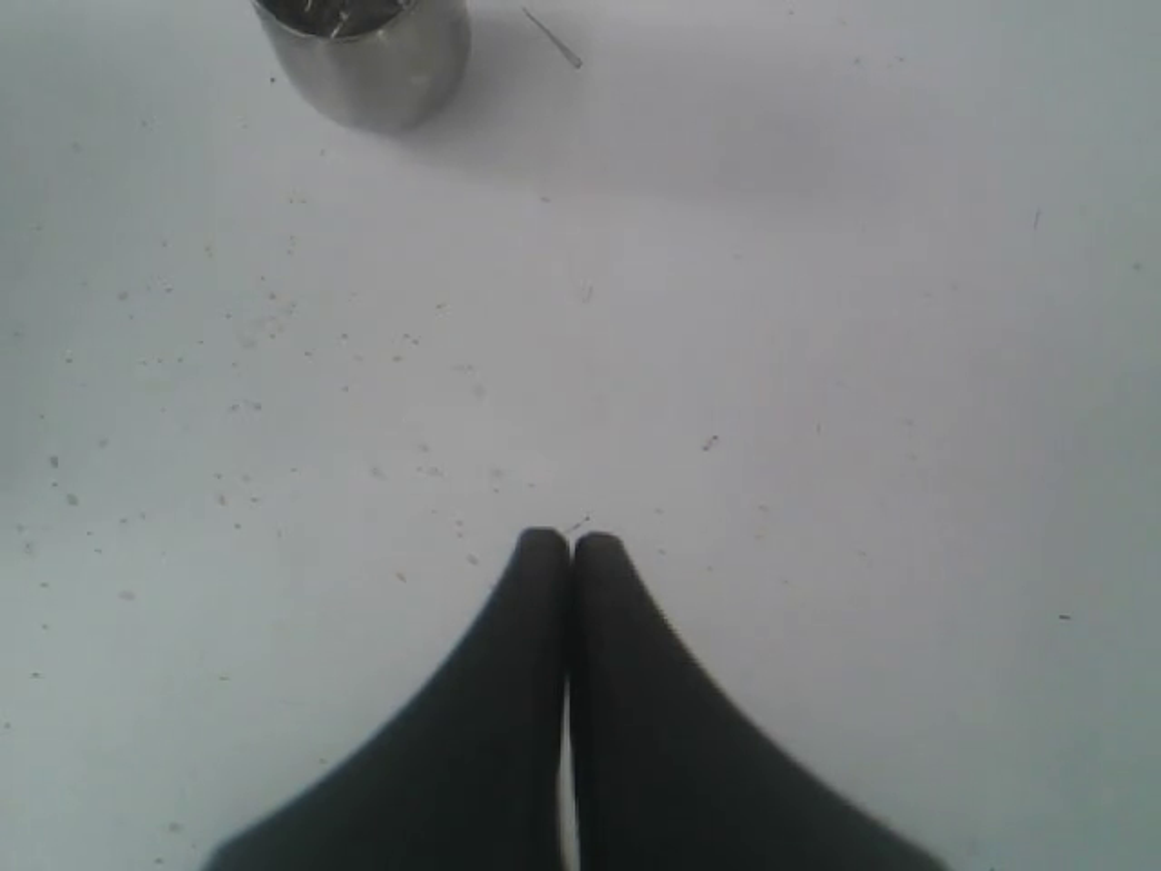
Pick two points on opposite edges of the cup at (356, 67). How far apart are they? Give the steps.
Physical size ≈ 7.5 cm
Edge pixels: (282, 67), (465, 67)
Size in pixels = 465 - 282 = 183 px
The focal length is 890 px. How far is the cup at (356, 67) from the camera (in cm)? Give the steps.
Depth = focal length * physical size / size in pixels = 890 * 7.5 / 183 = 36.5 cm
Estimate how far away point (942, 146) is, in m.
0.391
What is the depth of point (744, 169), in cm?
39.3
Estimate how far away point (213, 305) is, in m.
0.391
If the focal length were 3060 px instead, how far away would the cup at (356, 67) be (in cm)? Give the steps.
Depth = focal length * physical size / size in pixels = 3060 * 7.5 / 183 = 125.4 cm
